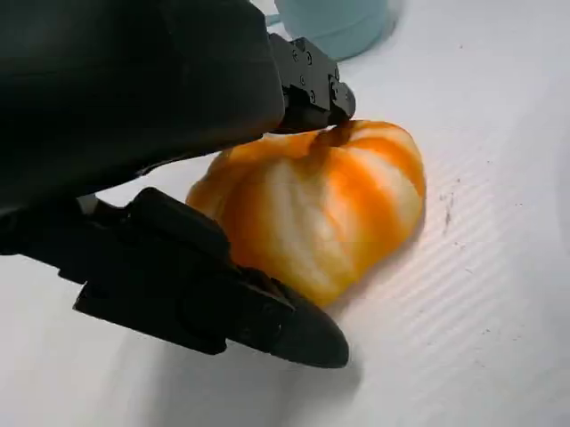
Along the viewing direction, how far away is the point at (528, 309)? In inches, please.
Approx. 4.7 inches.
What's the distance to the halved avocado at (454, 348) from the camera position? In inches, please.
There isn't a halved avocado in this view.
